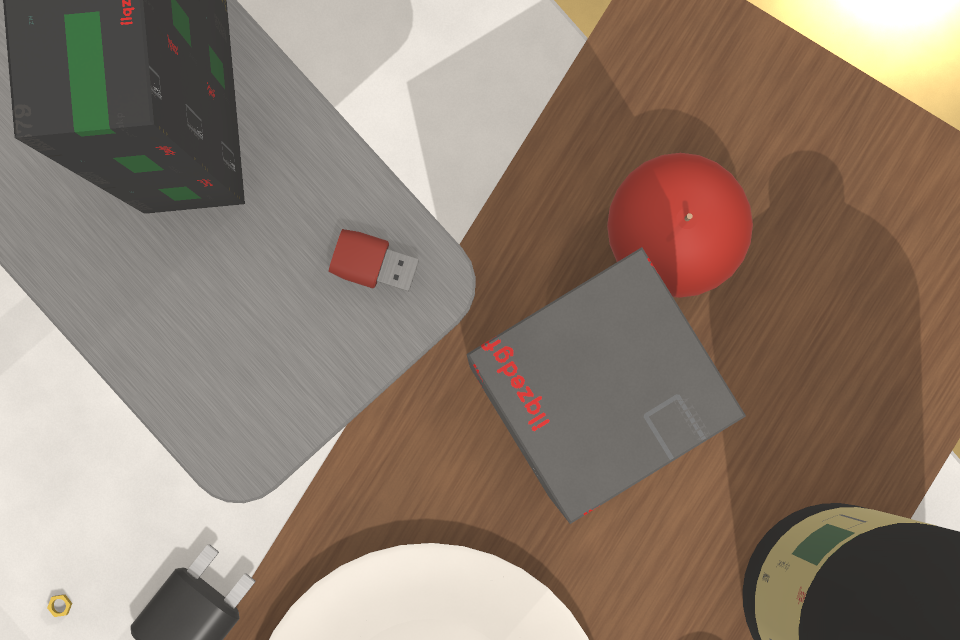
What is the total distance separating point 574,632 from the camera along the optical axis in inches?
33.77

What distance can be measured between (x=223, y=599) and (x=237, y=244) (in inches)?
10.21

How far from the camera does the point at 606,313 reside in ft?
2.208

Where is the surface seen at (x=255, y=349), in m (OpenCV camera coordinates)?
(-0.080, 0.011, 0.662)

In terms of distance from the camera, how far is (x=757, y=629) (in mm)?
840

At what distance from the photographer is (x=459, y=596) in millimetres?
867

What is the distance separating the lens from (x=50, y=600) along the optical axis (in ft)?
2.863

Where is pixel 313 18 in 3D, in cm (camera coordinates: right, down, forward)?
(-8.0, -14.5, 89.1)

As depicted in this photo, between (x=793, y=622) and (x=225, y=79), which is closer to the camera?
(x=225, y=79)

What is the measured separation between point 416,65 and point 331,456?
0.192 meters

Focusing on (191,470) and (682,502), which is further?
(682,502)

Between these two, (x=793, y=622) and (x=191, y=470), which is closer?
(x=191, y=470)

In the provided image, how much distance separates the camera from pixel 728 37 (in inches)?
35.04

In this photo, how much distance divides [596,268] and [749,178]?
85mm

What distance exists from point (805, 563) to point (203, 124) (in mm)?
325

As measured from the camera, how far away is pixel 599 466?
670mm

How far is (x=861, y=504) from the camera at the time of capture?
0.879 meters
